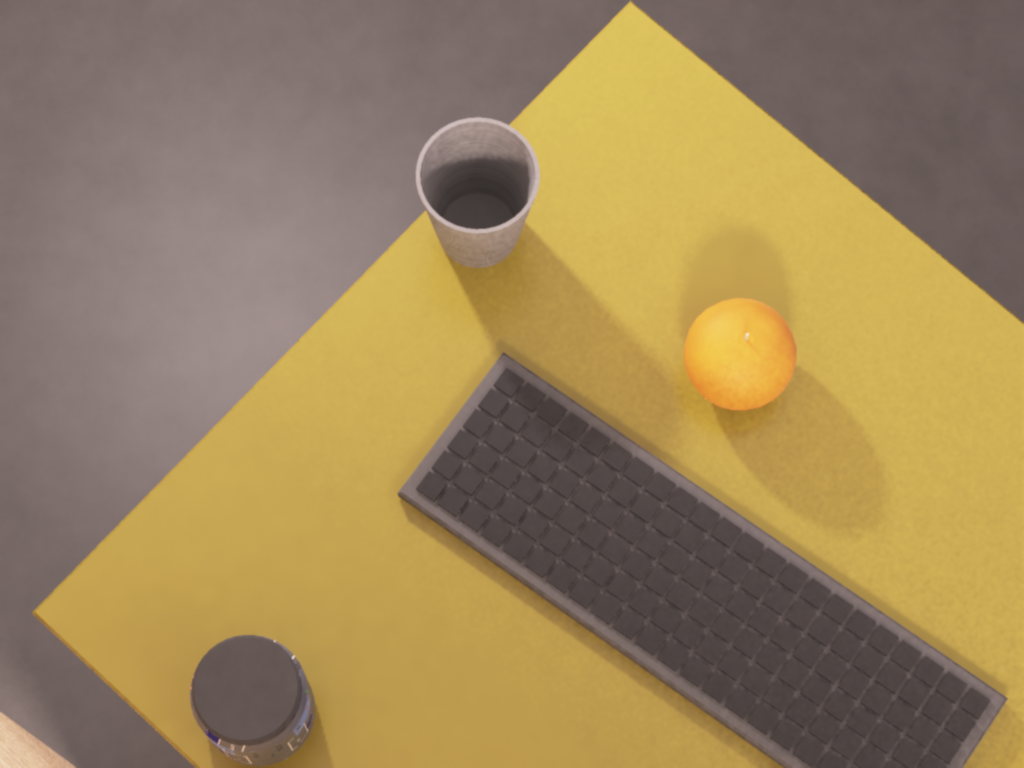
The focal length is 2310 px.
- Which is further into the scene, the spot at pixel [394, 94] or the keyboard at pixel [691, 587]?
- the spot at pixel [394, 94]
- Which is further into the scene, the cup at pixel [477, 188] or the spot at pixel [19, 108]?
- the spot at pixel [19, 108]
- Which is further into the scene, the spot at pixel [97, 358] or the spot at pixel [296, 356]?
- the spot at pixel [97, 358]
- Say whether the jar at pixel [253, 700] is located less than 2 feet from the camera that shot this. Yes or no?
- no
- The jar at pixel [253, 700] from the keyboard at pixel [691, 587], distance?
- 1.1 feet
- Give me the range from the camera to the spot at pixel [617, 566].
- 5.4 feet
